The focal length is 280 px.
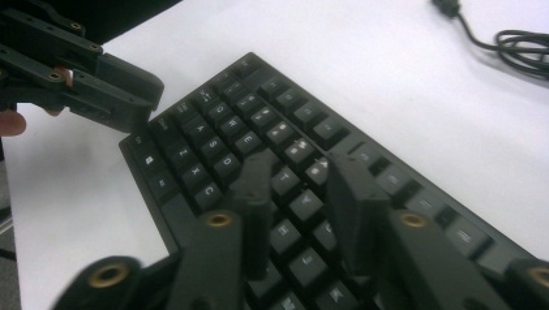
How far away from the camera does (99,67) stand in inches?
7.05

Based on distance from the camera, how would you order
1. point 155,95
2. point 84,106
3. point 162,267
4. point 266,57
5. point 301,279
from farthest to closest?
point 266,57 → point 155,95 → point 84,106 → point 301,279 → point 162,267

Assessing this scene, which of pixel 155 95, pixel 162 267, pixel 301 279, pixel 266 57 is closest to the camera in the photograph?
pixel 162 267

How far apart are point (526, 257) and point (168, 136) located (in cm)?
19.6

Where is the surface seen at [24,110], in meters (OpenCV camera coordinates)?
(-0.254, -0.046, 0.286)

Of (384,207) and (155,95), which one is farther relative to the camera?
(155,95)

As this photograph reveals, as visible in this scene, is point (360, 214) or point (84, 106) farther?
point (84, 106)

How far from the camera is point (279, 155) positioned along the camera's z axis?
171 mm

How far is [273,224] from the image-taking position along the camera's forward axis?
14.5 centimetres

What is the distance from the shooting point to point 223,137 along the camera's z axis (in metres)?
0.189

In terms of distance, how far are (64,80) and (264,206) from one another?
140mm

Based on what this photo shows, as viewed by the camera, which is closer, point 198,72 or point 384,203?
point 384,203

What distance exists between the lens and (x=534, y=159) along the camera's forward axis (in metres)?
0.156

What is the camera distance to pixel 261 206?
7.4 cm

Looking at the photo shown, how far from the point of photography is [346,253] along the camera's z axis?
8.5 centimetres

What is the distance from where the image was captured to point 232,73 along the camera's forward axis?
8.80 inches

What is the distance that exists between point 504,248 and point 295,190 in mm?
93

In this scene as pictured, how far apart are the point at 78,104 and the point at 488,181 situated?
0.231 meters

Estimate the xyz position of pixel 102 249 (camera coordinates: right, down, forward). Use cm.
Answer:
(-11.0, 6.1, 18.0)

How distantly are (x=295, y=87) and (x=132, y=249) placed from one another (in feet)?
0.489

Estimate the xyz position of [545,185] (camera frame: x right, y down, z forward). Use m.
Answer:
(0.142, 0.016, 0.147)

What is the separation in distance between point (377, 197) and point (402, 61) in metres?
0.180

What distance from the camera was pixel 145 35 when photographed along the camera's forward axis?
1.046 ft
